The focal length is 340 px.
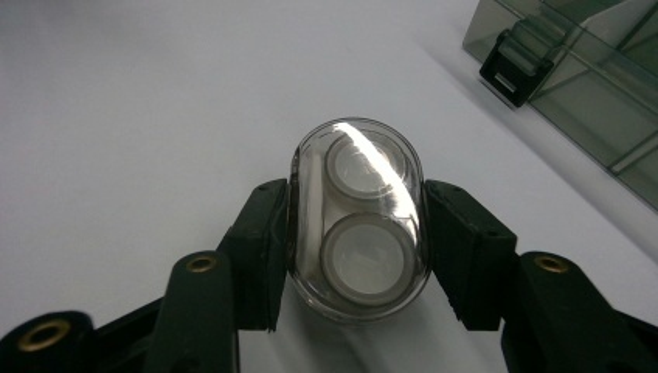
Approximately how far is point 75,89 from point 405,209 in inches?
6.47

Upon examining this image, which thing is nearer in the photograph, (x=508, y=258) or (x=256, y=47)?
(x=508, y=258)

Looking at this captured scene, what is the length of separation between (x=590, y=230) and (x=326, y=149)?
11.4 cm

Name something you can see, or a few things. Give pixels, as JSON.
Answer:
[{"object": "clear oval container", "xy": [357, 229]}]

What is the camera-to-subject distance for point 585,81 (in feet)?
0.442

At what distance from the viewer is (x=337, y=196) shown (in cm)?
8.4

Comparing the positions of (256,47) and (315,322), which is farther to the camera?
(256,47)

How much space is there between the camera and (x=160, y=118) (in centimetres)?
15.0

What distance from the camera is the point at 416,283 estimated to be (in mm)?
75

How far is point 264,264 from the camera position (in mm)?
68

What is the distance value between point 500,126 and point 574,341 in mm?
128

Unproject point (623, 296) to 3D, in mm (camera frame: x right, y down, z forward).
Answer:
(104, 39, 118)

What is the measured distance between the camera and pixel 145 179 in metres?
0.133

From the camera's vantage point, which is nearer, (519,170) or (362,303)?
(362,303)

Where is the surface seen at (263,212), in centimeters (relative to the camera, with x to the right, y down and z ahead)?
(-1.5, 0.6, 7.8)

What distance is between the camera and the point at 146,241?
0.120m

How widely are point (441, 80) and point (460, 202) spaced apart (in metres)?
0.110

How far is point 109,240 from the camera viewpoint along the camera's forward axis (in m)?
0.120
